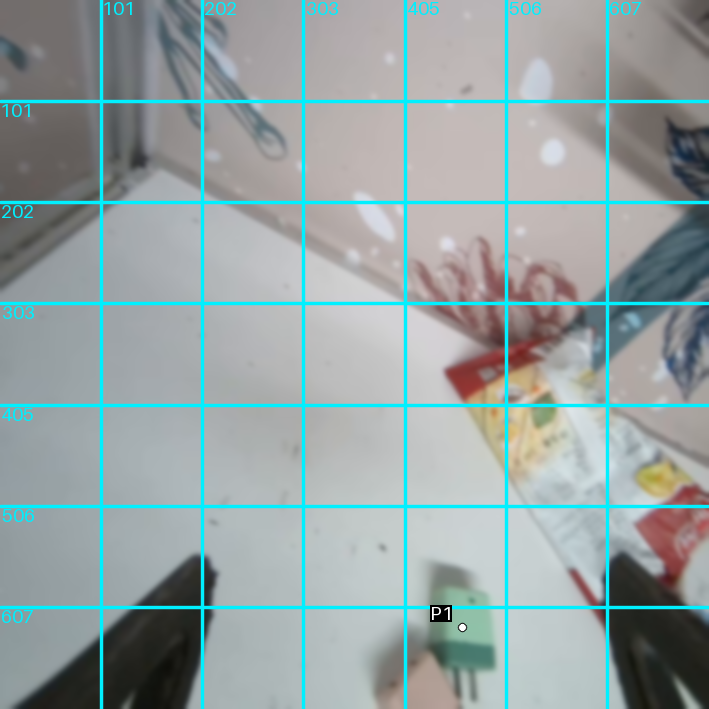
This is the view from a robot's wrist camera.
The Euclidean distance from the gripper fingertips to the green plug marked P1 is 231 millimeters.
